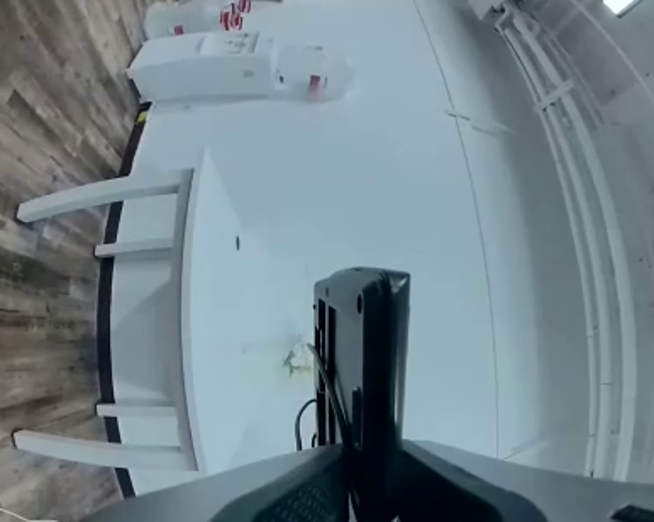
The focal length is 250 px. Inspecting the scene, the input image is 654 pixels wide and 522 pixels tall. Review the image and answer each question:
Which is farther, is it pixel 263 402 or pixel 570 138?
pixel 570 138

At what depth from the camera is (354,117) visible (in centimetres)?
161.3

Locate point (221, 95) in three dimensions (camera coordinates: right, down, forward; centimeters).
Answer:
(-69.6, -106.7, 154.9)

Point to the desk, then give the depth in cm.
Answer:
(214, 334), 76.9 cm

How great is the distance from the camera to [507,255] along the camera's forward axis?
4.870 ft

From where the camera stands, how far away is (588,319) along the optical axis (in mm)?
1087

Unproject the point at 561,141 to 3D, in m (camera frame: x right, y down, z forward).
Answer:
(1.600, -0.963, 1.338)

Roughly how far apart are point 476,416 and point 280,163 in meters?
1.868

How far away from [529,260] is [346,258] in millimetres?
1355

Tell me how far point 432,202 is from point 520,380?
1.323 m

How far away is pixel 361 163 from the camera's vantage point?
4.958ft

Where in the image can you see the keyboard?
(365,360)

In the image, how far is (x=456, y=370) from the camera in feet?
4.016

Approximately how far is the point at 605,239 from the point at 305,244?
6.076 ft

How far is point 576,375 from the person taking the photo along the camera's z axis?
1302 millimetres

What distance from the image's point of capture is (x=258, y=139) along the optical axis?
1.482 meters

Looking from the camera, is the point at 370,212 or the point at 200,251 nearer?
the point at 200,251

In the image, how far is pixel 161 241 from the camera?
1.190 metres
